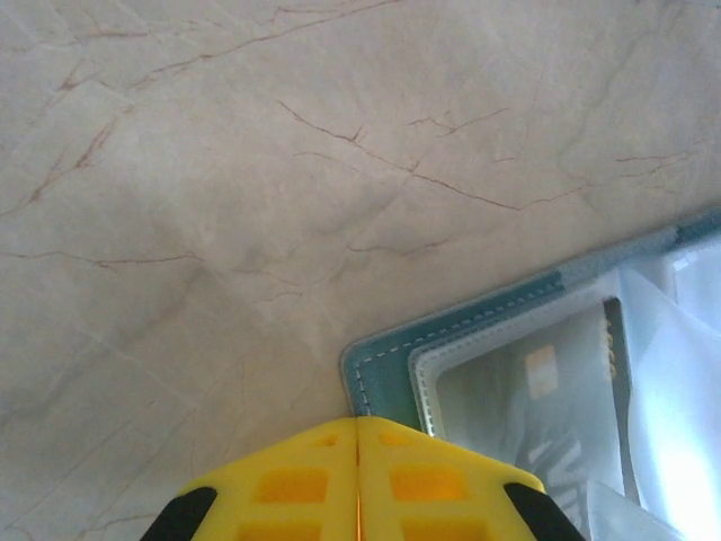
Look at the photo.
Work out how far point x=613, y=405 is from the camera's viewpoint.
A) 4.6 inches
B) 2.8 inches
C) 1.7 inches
A) 4.6 inches
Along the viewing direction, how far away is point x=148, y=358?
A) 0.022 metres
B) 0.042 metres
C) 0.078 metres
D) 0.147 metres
C) 0.078 metres
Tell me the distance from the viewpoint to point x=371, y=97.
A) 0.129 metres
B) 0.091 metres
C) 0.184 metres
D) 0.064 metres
B) 0.091 metres
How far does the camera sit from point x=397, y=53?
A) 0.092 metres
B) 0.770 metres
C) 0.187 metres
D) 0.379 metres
A) 0.092 metres
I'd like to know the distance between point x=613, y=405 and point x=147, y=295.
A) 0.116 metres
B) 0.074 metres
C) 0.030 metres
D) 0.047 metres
A) 0.116 metres
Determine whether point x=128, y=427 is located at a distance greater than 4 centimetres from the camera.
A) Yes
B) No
A) Yes
